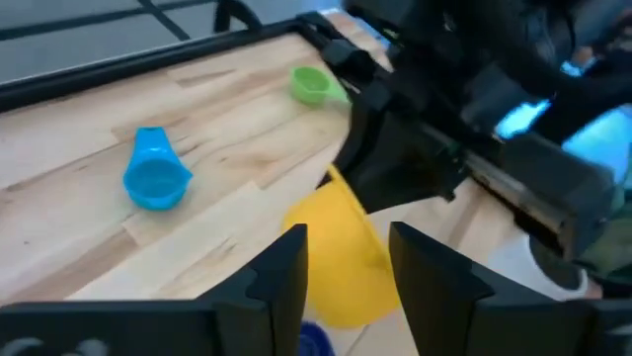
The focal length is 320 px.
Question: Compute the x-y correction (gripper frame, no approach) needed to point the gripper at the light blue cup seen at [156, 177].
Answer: 19.2 cm left; 6.2 cm down

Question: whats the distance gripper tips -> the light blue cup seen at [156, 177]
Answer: 31.2 cm

